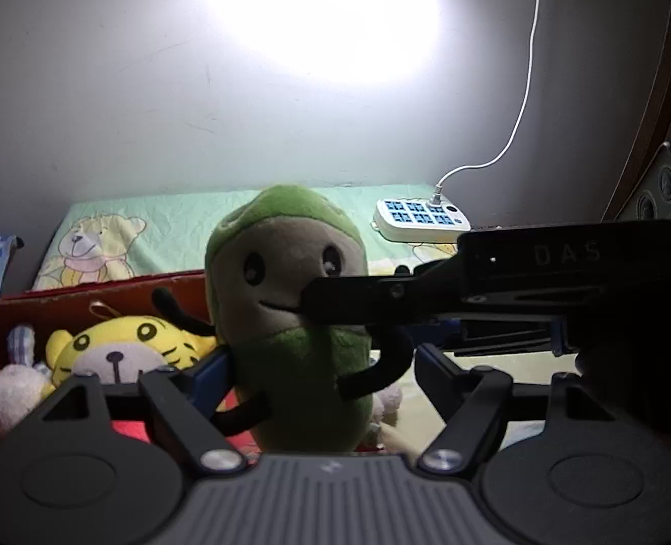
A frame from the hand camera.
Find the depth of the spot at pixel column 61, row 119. Depth: 472 mm.
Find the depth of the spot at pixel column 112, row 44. Depth: 435 mm.
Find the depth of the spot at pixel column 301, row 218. Depth: 134 mm.
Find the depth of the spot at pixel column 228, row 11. Depth: 474 mm.
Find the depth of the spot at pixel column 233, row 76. Depth: 548 mm.
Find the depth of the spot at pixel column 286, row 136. Depth: 648 mm.
